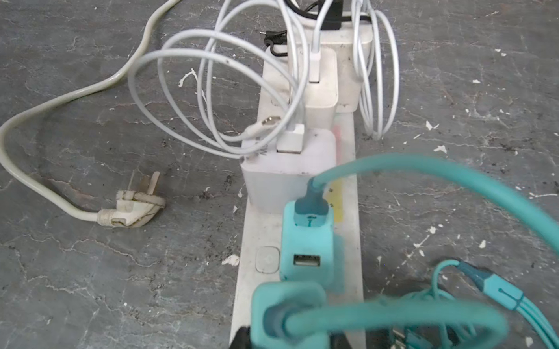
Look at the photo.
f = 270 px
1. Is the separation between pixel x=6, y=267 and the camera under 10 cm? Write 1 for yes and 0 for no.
0
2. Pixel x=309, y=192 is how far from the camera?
10.2 cm
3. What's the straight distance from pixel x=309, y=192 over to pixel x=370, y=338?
12.5 cm
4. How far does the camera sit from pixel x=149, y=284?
19.5 cm
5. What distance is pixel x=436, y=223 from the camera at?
19.8 cm
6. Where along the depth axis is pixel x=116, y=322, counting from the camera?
18.5 cm
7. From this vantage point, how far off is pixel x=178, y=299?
18.8 cm
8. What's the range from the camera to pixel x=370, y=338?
16.7 cm
